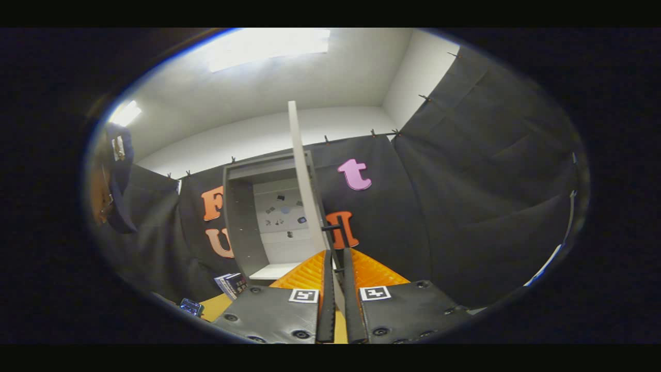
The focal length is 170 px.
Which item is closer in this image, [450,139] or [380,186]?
[450,139]

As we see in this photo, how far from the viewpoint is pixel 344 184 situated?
1.161 m

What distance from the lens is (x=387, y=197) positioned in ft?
3.712

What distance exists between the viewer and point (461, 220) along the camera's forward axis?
2.506 feet

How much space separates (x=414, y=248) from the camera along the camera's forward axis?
1014mm

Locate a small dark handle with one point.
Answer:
(330, 227)

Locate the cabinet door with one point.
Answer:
[304,186]

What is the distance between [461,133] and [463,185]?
32.9cm

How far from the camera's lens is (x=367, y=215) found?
3.609 ft

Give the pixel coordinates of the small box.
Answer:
(231, 283)

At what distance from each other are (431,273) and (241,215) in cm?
128.7

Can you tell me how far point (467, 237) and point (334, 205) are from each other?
888 mm

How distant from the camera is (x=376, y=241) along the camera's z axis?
105.2 centimetres

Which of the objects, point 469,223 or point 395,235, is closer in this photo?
point 469,223

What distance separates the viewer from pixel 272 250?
2.477 feet

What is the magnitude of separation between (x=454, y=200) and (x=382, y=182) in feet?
1.724

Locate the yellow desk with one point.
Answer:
[214,306]

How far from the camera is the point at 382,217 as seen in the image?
1.094 meters

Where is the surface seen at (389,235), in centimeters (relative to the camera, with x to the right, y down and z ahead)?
(37.3, 33.1, 105.8)

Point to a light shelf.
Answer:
(276, 271)

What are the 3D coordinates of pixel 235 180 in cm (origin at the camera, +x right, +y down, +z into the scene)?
(-45.1, -6.7, 68.5)
